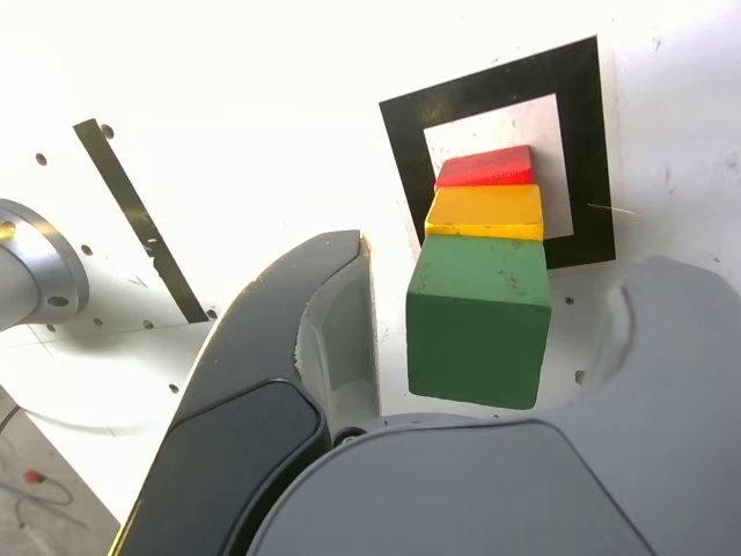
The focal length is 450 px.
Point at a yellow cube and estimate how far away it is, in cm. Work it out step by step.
Location: (498, 211)
Opposite edges: (432, 206), (542, 213)
Apparent span = √((542 - 432)² + (213 - 206)²) = 110 px
Real span ≈ 4.0 cm
Depth = focal length × real span / apparent span = 450 × 4.0 / 110 = 16.4 cm
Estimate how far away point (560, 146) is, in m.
0.21
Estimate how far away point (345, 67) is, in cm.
21.8
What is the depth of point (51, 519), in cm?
240.3
